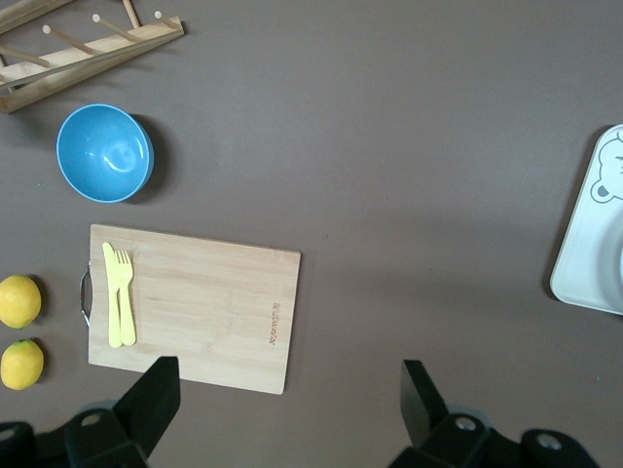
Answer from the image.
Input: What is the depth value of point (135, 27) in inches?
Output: Depth: 21.0 inches.
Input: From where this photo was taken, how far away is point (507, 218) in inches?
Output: It's roughly 21.9 inches from the lens.
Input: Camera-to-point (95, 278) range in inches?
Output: Depth: 23.6 inches.
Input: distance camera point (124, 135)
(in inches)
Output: About 21.7 inches.
